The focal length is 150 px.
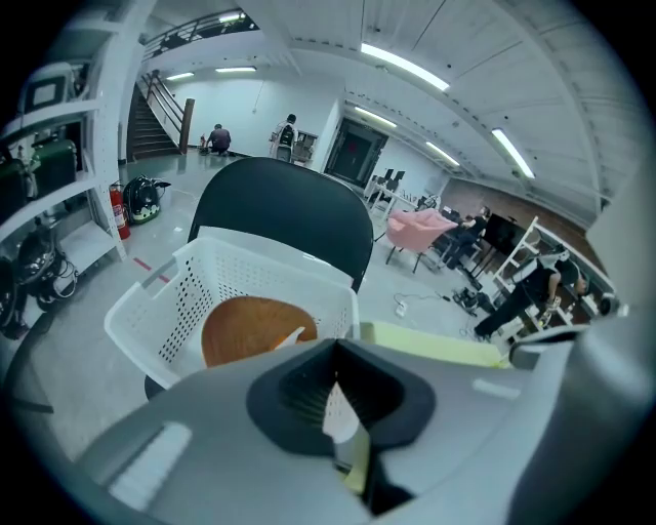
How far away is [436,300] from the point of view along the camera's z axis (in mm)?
1654

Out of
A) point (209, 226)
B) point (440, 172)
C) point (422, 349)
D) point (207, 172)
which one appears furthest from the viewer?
point (440, 172)

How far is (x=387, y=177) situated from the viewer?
396.7cm

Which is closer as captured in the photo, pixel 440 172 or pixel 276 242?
pixel 276 242

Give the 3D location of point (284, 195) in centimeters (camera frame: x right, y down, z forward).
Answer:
(-10.9, -15.1, 32.0)

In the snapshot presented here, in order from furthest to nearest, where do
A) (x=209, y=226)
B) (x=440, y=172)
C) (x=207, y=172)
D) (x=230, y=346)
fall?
(x=440, y=172), (x=207, y=172), (x=209, y=226), (x=230, y=346)

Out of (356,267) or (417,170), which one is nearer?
(356,267)

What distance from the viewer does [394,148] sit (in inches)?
173.37

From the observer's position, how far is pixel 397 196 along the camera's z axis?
9.261 ft

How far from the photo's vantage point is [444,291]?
6.370ft

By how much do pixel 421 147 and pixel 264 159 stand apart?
6.170 meters

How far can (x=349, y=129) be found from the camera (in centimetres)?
452.9

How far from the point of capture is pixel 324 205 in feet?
1.099

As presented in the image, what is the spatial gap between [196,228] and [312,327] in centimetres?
36.8

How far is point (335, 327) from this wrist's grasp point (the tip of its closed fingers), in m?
0.216

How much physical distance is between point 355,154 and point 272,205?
614.8 cm

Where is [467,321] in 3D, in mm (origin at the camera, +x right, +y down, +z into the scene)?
(1753, 768, 1565)

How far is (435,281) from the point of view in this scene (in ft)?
6.850

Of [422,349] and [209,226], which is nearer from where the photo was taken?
[209,226]

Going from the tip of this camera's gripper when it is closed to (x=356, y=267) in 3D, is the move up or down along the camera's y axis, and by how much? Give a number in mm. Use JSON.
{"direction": "up", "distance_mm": 43}

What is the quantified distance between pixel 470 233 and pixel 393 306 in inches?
121.53

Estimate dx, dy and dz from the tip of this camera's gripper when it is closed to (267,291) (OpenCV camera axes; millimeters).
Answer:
(-158, 13, 221)

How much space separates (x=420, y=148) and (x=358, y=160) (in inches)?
89.33

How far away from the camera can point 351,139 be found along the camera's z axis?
186.29 inches

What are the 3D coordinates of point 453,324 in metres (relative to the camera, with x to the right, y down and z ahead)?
(1.345, 0.695, 1.407)

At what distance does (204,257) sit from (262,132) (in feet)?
14.440

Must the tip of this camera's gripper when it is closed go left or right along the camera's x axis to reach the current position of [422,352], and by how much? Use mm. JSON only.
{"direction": "right", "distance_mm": 316}
